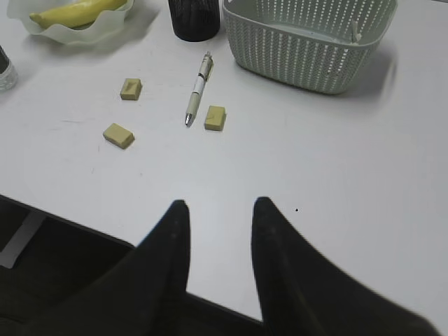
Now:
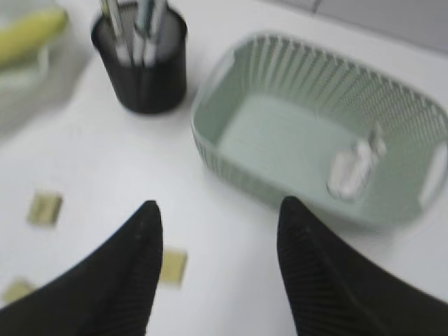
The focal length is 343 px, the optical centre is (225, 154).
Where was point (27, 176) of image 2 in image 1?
[119, 73]
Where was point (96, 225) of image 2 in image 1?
[163, 94]
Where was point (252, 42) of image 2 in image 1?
out of view
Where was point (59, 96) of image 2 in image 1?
[139, 36]
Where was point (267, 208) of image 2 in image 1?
[280, 84]
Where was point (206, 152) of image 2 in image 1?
[233, 26]
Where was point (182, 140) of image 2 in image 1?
[219, 53]
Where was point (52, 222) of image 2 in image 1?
[136, 92]
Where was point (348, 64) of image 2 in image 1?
out of view
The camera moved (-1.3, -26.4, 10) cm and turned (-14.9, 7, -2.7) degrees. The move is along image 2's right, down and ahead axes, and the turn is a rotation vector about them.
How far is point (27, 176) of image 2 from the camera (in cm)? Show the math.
In image 1: (119, 73)
Lens distortion: small
With the camera's turn undone = (119, 73) rotated by (14.9, -7, 2.7) degrees = (63, -44)
Parallax in y = -44 − 176 = -220 px
Pixels from centre = -44 − 154 = -198 px
Depth = (focal length × move down − pixels from centre × move ahead) ÷ parallax = (343 × (-26.4) − (-198) × 10) ÷ (-220) = (-9055.2 − (-1980)) ÷ (-220) = -7075.2 ÷ (-220) = 32.2 cm
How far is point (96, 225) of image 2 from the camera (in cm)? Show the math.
In image 1: (163, 94)
Lens distortion: small
With the camera's turn undone = (163, 94) rotated by (14.9, -7, 2.7) degrees = (116, -13)
Parallax in y = -13 − 225 = -238 px
Pixels from centre = -13 − 154 = -167 px
Depth = (focal length × move down − pixels from centre × move ahead) ÷ parallax = (343 × (-26.4) − (-167) × 10) ÷ (-238) = (-9055.2 − (-1670)) ÷ (-238) = -7385.2 ÷ (-238) = 31.0 cm
